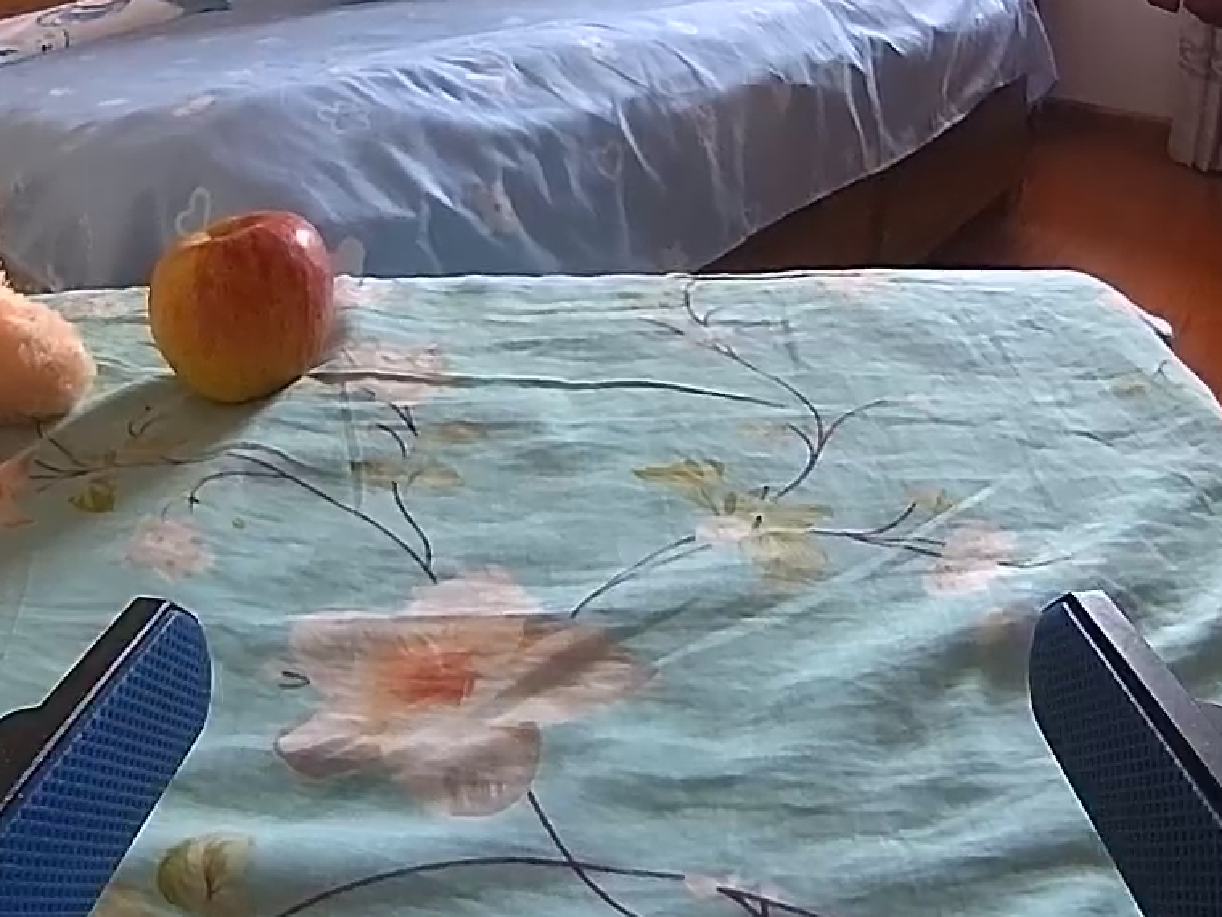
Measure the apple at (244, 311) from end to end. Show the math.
True size ≈ 8.4 cm
Endpoints: (224, 219), (264, 400)
Apparent size = √((264 - 224)² + (400 - 219)²) = 185 px
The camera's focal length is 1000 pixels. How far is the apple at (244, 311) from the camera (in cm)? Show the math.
Depth = focal length · true size / apparent size = 1000 · 8.4 / 185 = 45.4 cm
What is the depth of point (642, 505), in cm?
35.5
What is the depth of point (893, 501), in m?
0.35
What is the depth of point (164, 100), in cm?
81.8
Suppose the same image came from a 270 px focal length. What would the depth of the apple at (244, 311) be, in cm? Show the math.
Depth = focal length · true size / apparent size = 270 · 8.4 / 185 = 12.3 cm
